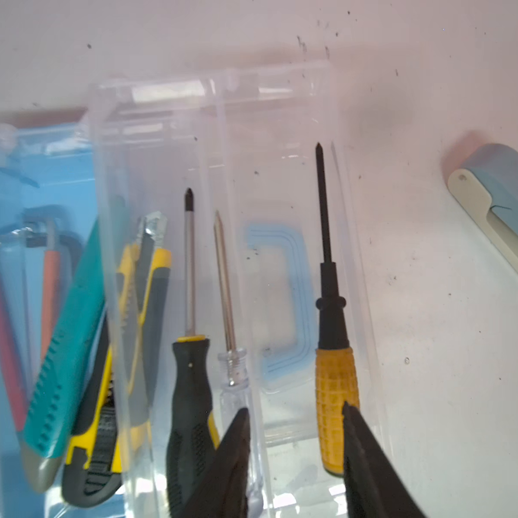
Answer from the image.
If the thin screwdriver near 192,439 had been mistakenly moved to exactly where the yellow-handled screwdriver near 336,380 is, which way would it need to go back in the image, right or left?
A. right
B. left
B
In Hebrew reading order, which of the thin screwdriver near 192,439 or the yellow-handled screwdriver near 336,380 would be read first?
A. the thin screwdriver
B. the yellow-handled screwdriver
B
